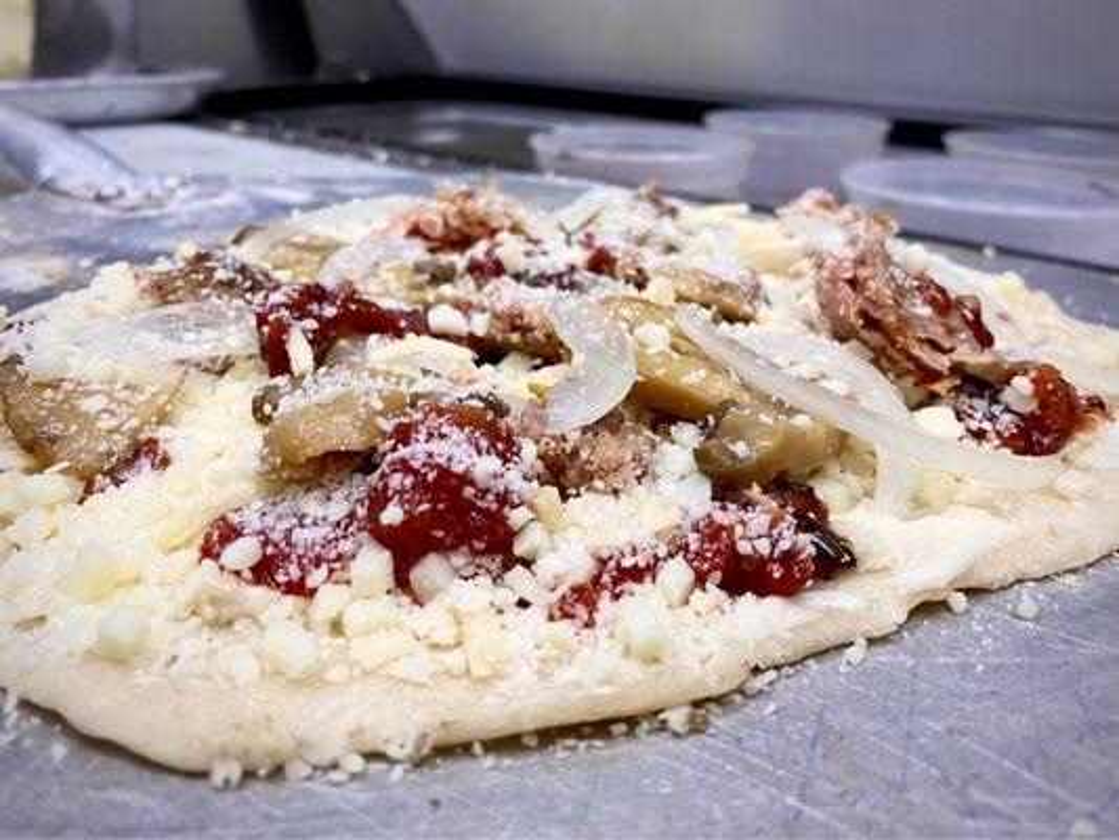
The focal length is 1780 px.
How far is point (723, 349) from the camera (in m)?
0.33
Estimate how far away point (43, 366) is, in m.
0.33
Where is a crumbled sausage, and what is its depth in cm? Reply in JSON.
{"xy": [893, 301], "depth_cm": 34.6}
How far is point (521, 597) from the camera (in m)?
0.28
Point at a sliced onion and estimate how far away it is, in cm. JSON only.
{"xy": [870, 421], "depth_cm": 31.2}
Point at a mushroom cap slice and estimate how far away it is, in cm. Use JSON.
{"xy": [763, 446], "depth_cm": 30.6}
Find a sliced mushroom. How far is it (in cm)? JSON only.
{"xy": [330, 414], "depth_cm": 30.2}
